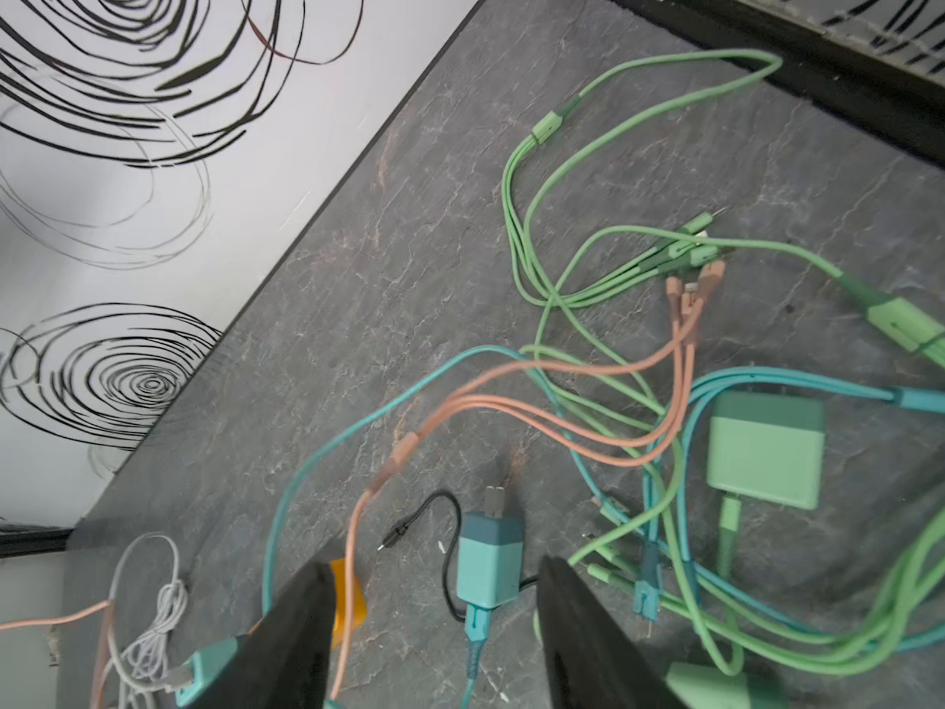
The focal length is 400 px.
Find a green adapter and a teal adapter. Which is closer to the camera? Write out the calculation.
Green adapter: at (764, 450), depth: about 18.2 cm
Teal adapter: at (489, 565), depth: about 22.8 cm
Comparison: 18.2 < 22.8
Closer to the camera: green adapter
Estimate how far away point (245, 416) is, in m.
0.49
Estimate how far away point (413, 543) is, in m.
0.31
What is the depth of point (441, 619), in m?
0.28
